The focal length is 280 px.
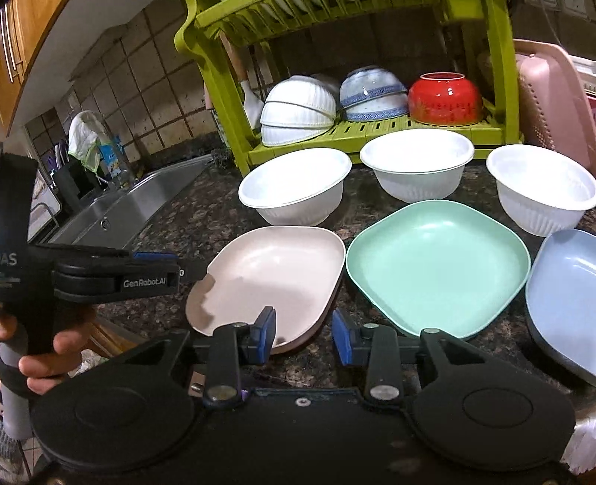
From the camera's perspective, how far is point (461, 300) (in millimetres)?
189

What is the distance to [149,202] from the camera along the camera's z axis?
0.832m

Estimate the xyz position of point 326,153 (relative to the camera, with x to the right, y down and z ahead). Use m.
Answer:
(0.025, -0.112, 0.328)

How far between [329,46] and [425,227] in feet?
1.619

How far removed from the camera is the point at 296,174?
0.344 metres

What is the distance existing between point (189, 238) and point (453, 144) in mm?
384

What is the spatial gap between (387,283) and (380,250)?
0.034 metres

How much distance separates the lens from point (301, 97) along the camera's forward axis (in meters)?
0.371

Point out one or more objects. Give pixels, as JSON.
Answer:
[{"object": "blue plate", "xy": [566, 299]}]

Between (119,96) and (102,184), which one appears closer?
(119,96)

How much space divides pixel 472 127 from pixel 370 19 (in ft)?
1.164

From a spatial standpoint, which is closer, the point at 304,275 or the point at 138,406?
the point at 138,406

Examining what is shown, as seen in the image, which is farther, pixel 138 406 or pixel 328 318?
pixel 328 318

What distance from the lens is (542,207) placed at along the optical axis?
0.165m

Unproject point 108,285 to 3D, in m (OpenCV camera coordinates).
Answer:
(-0.104, 0.021, 0.118)

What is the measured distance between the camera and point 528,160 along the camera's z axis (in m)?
0.226

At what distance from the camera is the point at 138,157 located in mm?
903

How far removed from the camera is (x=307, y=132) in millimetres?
391
